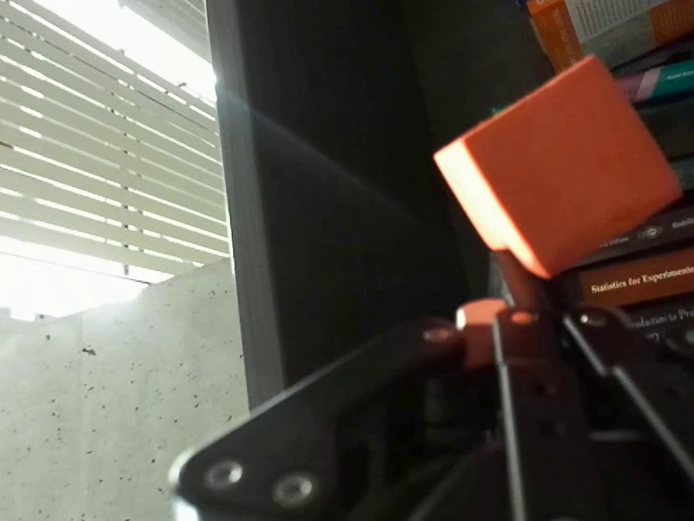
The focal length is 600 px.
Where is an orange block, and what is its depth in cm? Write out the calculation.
Location: (559, 176)
Edges: (476, 227), (641, 122)
Apparent span = √((641 - 476)² + (227 - 122)²) = 196 px
True span ≈ 5.0 cm
Distance from the camera = focal length · true span / apparent span = 600 · 5.0 / 196 = 15.3 cm
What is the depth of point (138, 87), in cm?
427.6
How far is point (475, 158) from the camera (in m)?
0.146
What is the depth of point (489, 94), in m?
0.687
